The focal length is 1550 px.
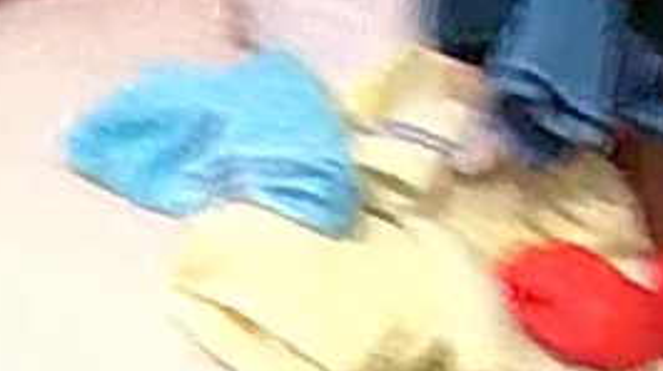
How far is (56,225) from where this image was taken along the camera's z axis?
118.1 cm

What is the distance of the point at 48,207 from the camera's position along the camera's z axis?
1200 mm

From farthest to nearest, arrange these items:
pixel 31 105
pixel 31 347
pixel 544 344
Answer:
pixel 31 105
pixel 31 347
pixel 544 344

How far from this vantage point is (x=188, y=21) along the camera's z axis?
4.402 feet

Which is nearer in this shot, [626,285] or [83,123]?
[626,285]

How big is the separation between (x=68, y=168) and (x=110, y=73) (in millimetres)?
117

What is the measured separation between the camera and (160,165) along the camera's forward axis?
1.16 meters

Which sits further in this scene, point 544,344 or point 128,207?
point 128,207

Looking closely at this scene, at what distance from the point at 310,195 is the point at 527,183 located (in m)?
0.15

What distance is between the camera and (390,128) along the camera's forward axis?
1.09m

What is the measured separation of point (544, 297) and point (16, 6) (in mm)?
592

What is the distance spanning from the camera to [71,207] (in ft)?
3.90

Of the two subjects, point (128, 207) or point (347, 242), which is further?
point (128, 207)

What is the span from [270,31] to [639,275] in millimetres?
422

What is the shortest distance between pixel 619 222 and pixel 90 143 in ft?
1.37

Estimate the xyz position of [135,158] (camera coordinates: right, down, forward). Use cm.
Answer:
(-14.8, -2.1, 117.3)

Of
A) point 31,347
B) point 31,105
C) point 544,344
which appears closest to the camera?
point 544,344

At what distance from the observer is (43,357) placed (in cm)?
111.1

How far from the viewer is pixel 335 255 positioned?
1038 mm

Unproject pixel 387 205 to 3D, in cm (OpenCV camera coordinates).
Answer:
(3.9, 1.4, 107.8)

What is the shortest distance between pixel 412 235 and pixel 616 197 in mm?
137

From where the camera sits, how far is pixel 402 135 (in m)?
1.09

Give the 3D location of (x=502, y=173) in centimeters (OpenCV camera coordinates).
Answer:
(11.6, -0.8, 106.0)
